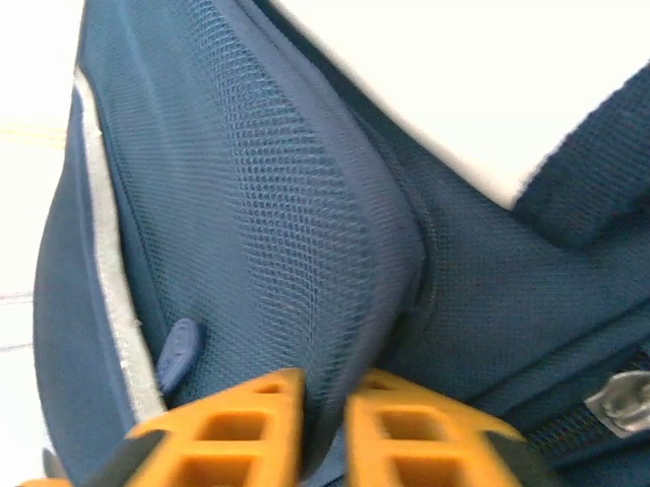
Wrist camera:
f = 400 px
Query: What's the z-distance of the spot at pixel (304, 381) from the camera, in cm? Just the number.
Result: 8.3
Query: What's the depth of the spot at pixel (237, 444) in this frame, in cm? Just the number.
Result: 6.1
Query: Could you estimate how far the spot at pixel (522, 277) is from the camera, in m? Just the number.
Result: 0.083
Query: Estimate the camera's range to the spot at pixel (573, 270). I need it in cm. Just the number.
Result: 8.0
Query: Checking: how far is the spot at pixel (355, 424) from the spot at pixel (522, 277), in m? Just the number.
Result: 0.046
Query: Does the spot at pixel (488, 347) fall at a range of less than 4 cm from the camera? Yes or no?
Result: No.
